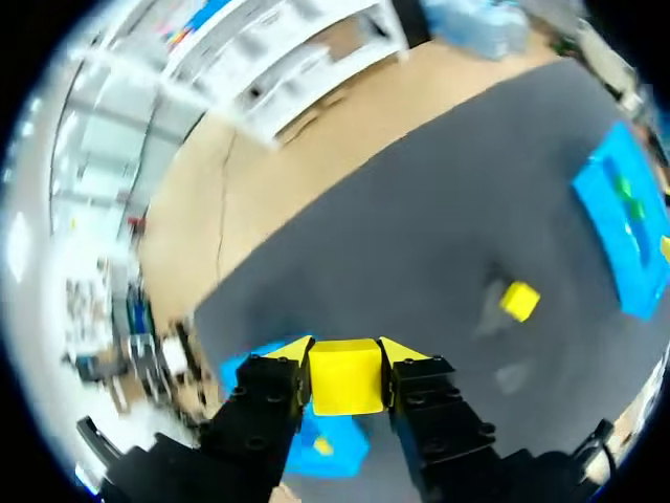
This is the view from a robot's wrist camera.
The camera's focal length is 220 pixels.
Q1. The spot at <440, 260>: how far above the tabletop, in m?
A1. Measured up from the tabletop, the spot at <440, 260> is at 0.000 m.

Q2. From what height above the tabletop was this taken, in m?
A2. The lens's height over the tabletop is 0.267 m.

